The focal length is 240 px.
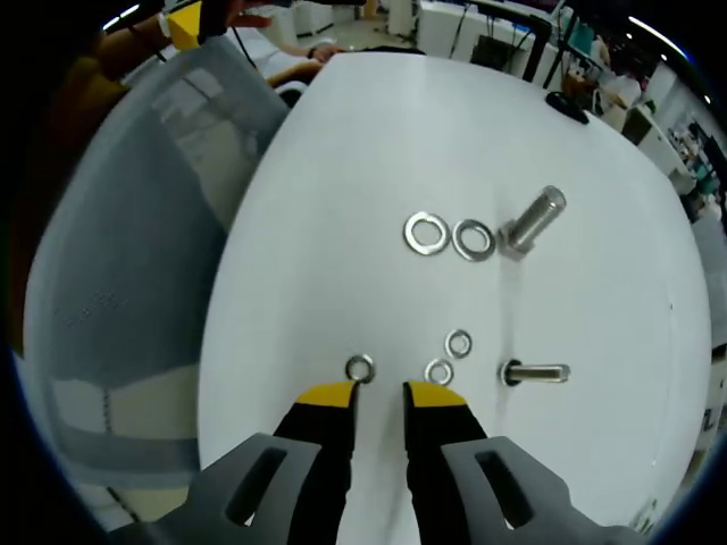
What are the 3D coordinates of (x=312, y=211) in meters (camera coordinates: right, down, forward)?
(-0.048, -0.053, 0.185)

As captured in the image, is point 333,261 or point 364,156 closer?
point 333,261

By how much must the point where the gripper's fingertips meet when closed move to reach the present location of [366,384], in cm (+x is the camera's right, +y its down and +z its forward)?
(-0.8, 0.5, 1.4)

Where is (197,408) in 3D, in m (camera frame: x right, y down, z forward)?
(-0.140, 0.104, 0.133)

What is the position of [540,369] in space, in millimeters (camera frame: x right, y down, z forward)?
(91, 50, 100)

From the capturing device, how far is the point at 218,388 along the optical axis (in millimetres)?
138

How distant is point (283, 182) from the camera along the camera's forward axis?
19.9 cm

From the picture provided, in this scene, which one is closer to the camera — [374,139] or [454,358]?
[454,358]

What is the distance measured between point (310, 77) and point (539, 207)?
0.694 m

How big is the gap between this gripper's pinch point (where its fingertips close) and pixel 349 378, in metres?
0.024

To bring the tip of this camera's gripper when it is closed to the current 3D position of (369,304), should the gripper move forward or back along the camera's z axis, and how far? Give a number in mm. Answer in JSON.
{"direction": "forward", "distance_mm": 32}

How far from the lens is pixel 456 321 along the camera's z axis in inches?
5.96

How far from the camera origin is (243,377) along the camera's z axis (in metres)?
0.142

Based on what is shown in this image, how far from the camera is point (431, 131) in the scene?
0.716 feet

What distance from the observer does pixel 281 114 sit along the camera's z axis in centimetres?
24.2

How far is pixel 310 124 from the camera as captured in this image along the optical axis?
0.230m

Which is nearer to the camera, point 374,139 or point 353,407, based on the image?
point 353,407

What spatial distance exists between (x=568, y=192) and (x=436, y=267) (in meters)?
0.199

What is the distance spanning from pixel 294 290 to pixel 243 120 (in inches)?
8.67

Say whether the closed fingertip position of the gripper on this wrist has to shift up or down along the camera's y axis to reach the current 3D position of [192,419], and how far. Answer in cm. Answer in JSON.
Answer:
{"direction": "down", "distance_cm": 5.7}

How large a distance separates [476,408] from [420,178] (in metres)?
0.184

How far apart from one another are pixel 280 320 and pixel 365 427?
0.298 ft

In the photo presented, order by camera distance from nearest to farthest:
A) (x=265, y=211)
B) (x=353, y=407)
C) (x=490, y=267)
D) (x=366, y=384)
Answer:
(x=353, y=407)
(x=366, y=384)
(x=490, y=267)
(x=265, y=211)

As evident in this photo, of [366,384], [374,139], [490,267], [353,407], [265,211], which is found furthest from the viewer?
[374,139]

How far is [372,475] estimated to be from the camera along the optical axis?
11.7 cm

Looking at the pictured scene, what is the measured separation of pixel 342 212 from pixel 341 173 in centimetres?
4.5

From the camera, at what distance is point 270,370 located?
0.472ft
